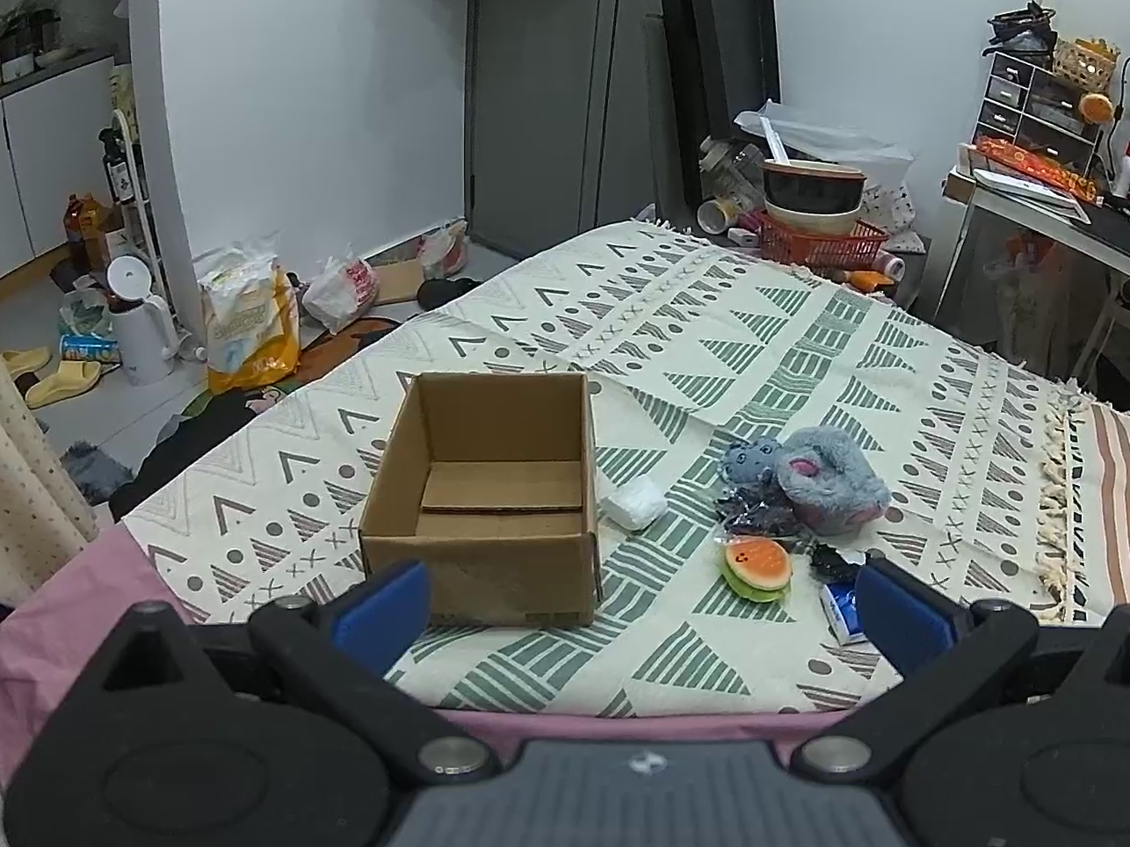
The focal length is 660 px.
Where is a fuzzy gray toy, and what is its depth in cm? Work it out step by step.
Position in the image: (825, 474)
Edge pixels: (795, 432), (860, 526)
Size in pixels = √((860 − 795)² + (526 − 432)²) = 114 px
Real size ≈ 9.8 cm
Depth = focal length × real size ÷ size in pixels = 660 × 9.8 ÷ 114 = 56.7 cm
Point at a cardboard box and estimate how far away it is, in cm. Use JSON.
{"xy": [483, 486], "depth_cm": 57.4}
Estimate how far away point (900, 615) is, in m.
0.114
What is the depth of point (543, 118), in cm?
166.2
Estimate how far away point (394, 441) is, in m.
0.480
